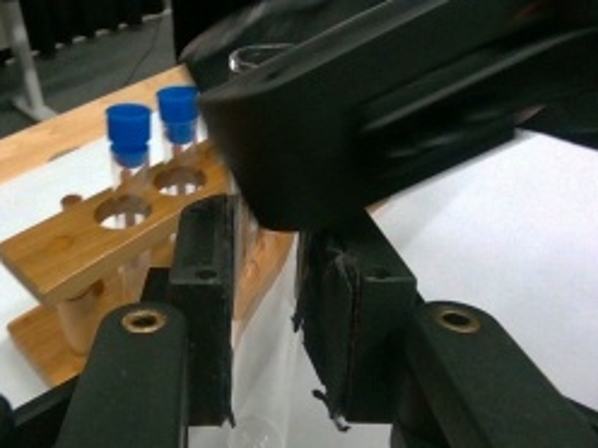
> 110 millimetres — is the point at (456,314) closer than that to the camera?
yes
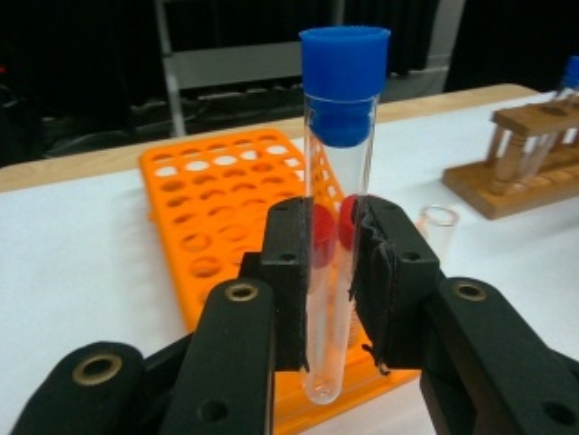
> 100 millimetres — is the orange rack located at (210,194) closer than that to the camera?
no
